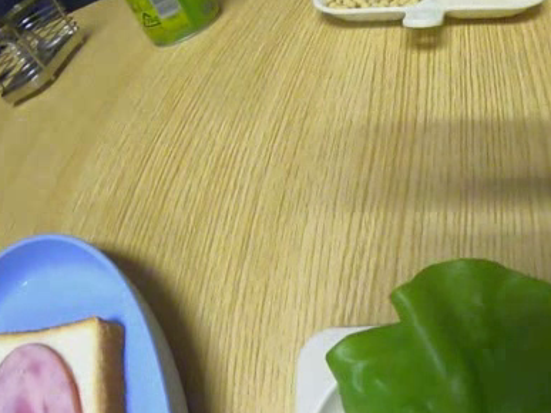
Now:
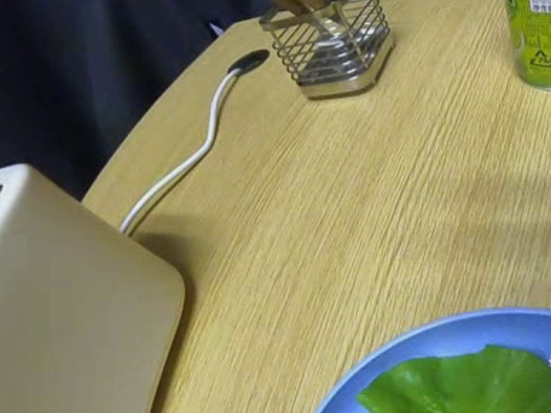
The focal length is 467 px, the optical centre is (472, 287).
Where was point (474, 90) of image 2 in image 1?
[117, 62]
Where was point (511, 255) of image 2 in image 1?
[77, 201]
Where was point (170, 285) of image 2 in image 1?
out of view
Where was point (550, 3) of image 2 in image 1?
out of view
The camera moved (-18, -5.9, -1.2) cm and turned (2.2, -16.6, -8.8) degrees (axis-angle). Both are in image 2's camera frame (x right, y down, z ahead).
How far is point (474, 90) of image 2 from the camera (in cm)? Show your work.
In image 1: (117, 62)
Lens distortion: too large to triangulate
Depth ≈ 34.9 cm
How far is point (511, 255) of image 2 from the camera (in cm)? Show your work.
In image 1: (77, 201)
Lens distortion: too large to triangulate
Depth ≈ 27.2 cm
